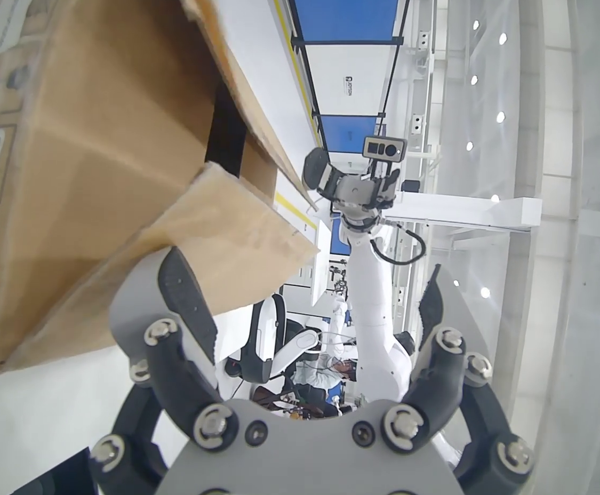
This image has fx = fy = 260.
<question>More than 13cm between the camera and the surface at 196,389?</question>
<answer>no</answer>
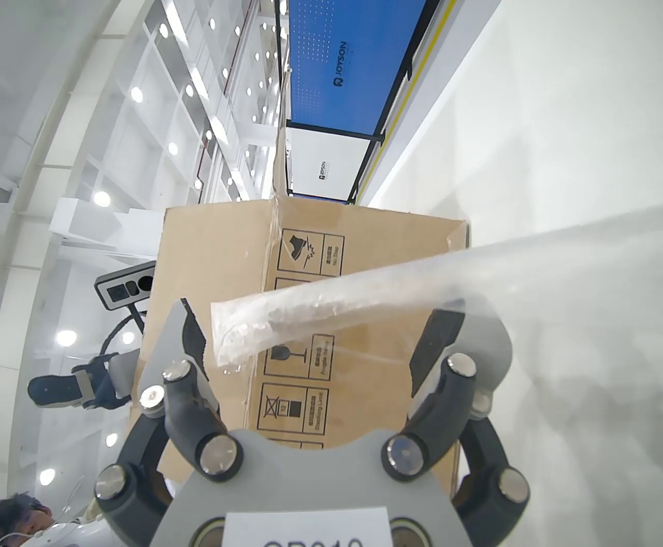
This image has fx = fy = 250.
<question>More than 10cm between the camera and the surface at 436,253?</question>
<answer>yes</answer>
